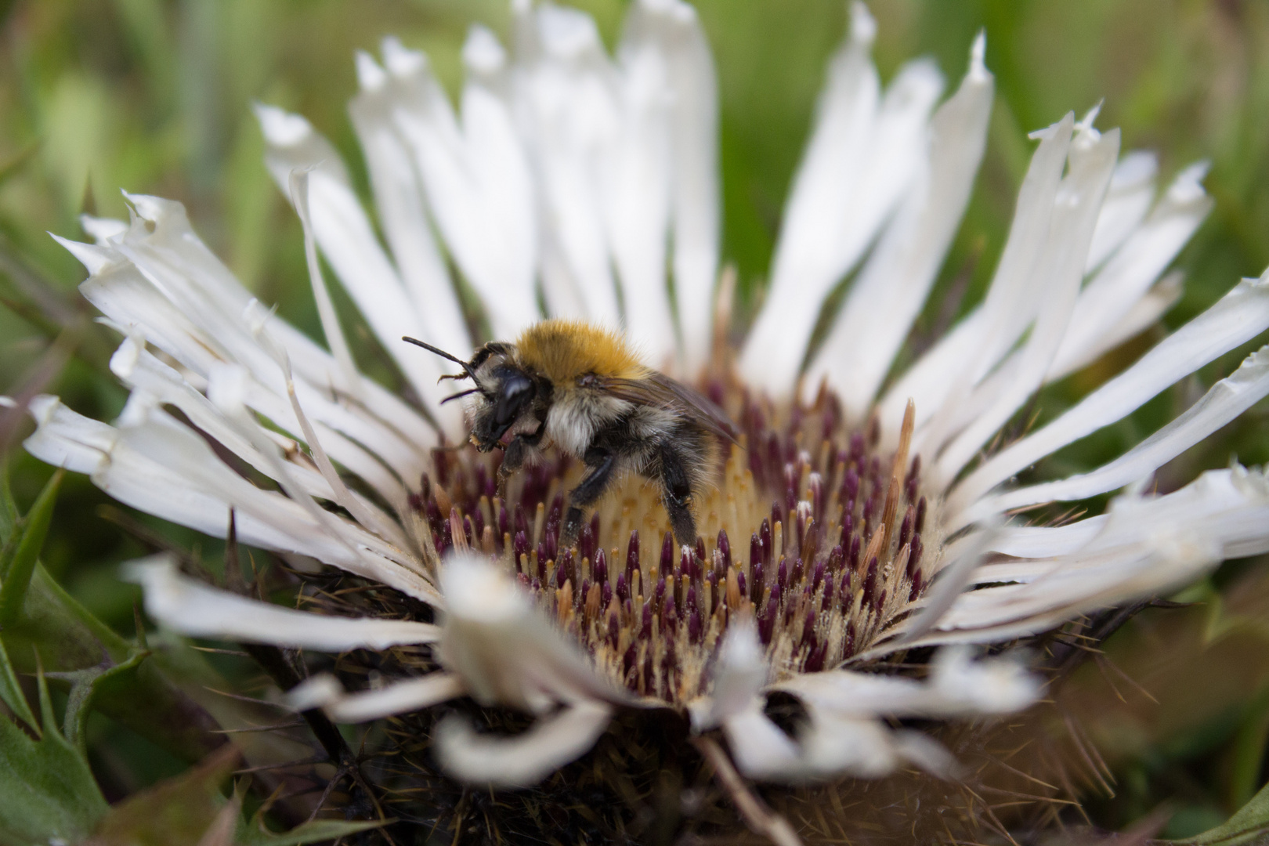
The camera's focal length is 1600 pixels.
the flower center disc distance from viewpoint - 0.089 metres
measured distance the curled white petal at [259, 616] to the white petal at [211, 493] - 0.010 metres
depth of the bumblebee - 0.092 metres
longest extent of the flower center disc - 0.028 metres
